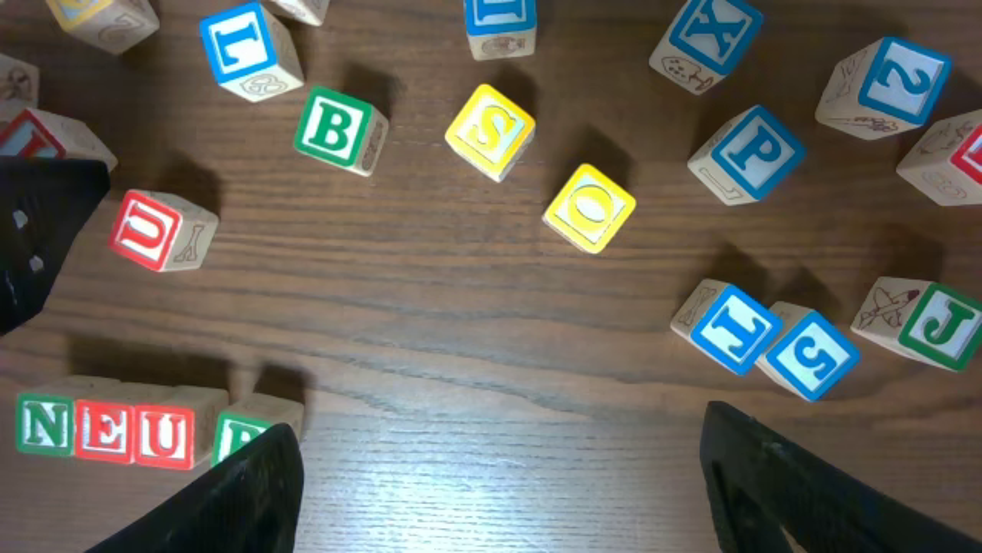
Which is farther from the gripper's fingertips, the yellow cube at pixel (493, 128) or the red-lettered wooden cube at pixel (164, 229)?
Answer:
the red-lettered wooden cube
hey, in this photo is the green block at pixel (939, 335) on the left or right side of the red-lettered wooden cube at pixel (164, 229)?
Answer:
right
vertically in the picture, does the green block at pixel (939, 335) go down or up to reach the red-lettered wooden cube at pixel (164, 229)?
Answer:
up
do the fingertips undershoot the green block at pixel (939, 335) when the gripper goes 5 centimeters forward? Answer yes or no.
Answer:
yes
